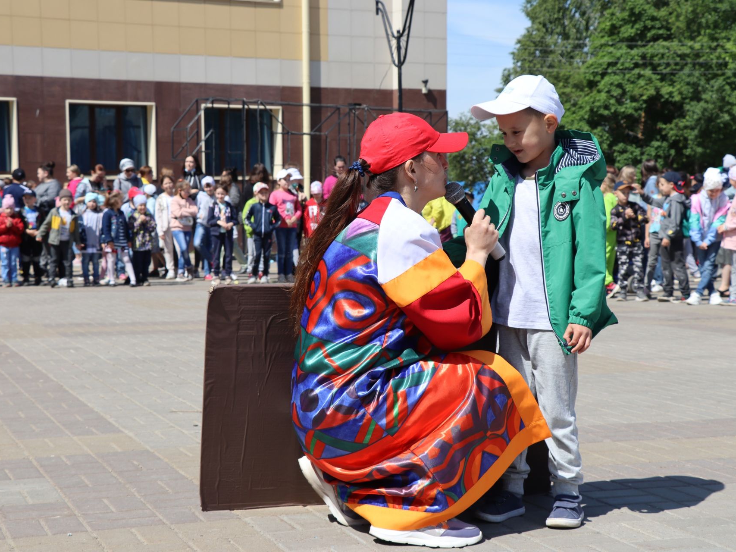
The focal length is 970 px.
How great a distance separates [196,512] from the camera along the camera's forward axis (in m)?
4.31

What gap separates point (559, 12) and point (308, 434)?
56.9 meters

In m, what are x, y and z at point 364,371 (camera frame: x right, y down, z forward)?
(-0.01, 0.37, 3.80)

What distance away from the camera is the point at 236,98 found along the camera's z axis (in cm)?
2673

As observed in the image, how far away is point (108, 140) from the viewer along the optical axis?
26198 mm

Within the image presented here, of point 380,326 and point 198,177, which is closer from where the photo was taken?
point 380,326

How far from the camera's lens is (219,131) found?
90.4ft

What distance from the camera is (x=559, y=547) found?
381 cm

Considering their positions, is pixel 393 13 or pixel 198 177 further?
pixel 393 13

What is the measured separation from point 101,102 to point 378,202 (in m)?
23.1

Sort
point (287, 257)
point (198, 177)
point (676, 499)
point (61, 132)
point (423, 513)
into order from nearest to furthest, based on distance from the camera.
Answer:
point (423, 513) → point (676, 499) → point (287, 257) → point (198, 177) → point (61, 132)

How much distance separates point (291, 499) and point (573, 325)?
59.3 inches

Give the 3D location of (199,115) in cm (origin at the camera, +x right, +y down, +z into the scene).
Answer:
(-445, -423, 2566)

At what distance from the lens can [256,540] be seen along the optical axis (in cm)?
390

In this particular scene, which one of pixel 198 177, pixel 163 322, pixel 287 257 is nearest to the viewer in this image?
pixel 163 322

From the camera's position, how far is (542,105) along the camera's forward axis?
13.2 ft

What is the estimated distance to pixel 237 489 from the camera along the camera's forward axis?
170 inches

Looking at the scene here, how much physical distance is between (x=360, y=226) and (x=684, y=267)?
1138cm

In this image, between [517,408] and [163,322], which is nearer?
[517,408]

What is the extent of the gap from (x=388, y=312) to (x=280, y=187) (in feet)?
45.7

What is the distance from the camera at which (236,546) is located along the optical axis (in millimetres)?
3823

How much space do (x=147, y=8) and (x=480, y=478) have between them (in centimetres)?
2418

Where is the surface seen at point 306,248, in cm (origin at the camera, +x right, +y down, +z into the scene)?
(-26, -11, 408)
